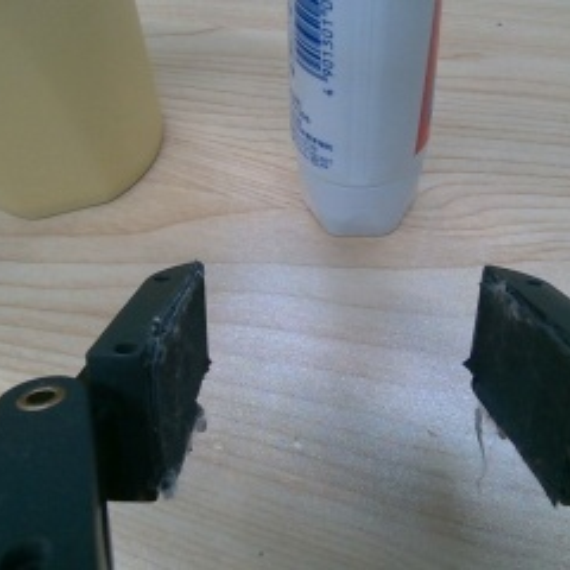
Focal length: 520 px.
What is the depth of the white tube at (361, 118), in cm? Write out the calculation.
Actual size ≈ 3.5 cm
Edge pixels: (290, 118), (431, 118)
Apparent size = 431 − 290 = 141 px
Distance from the camera = focal length × actual size / apparent size = 520 × 3.5 / 141 = 12.9 cm
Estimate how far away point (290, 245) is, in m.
0.163
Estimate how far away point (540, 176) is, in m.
0.170
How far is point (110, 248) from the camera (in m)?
0.169
